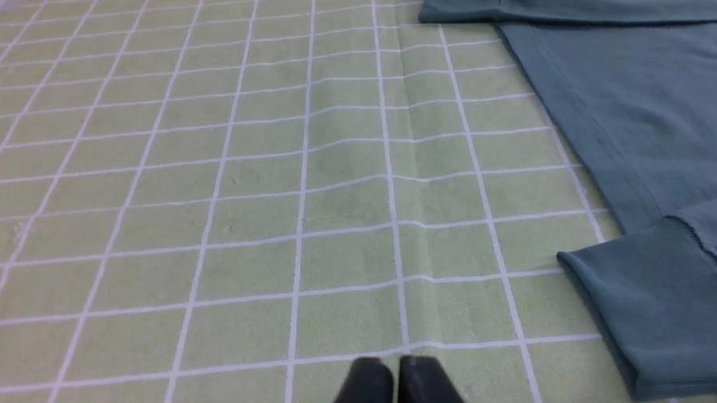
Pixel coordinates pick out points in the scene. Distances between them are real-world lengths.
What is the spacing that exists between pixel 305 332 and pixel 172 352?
5.6 centimetres

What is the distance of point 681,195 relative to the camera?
0.343 m

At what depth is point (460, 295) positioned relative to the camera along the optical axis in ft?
1.006

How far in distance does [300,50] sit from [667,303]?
320mm

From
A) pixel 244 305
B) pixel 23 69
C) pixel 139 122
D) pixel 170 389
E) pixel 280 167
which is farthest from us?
pixel 23 69

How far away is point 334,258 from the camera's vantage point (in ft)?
1.095

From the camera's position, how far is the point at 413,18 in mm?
540

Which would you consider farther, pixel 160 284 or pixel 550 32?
pixel 550 32

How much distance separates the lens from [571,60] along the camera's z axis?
18.18 inches

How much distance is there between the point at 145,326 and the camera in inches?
12.29

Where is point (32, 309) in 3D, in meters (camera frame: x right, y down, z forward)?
(-0.148, 0.049, 0.329)

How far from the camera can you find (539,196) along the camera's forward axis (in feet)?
1.165

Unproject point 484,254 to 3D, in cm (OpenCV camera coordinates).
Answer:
(5.8, 2.5, 32.6)

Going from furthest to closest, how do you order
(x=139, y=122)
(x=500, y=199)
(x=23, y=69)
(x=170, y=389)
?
(x=23, y=69) > (x=139, y=122) > (x=500, y=199) > (x=170, y=389)

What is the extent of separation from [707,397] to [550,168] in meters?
0.150

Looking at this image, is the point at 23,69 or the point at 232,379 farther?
the point at 23,69

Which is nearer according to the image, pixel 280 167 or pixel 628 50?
pixel 280 167

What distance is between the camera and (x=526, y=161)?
14.95 inches

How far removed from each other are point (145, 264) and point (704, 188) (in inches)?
10.78

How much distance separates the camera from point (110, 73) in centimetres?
51.5

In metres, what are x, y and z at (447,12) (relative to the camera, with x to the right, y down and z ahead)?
(0.066, -0.139, 0.529)

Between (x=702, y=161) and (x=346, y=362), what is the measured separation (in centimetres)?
21.4

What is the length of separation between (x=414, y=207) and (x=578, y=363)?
0.120 m
